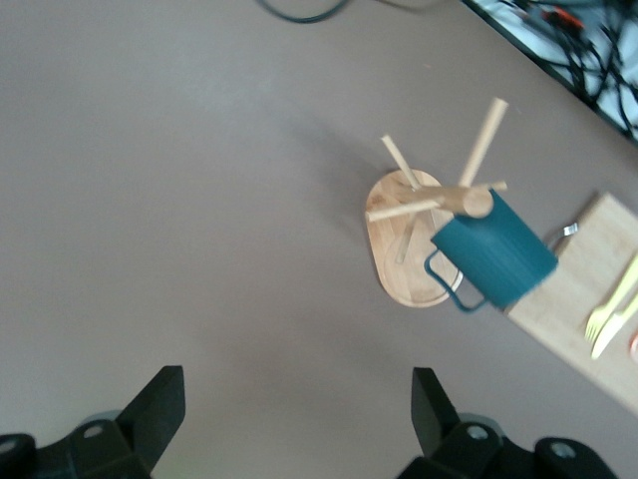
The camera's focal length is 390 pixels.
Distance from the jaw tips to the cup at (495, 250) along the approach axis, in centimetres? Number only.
19.0
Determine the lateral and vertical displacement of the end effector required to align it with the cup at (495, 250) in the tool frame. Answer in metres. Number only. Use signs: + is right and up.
(0.168, 0.039)
